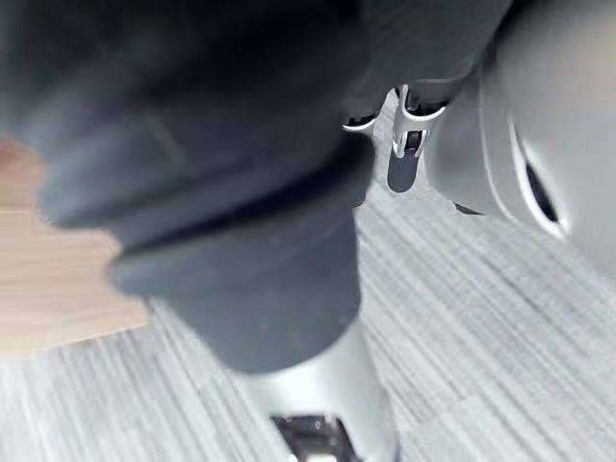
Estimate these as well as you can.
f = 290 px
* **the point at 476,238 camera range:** 0.501 m
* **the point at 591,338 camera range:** 0.425 m
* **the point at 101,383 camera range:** 1.220 m
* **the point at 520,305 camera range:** 0.472 m
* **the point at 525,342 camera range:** 0.470 m
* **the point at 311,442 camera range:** 0.157 m
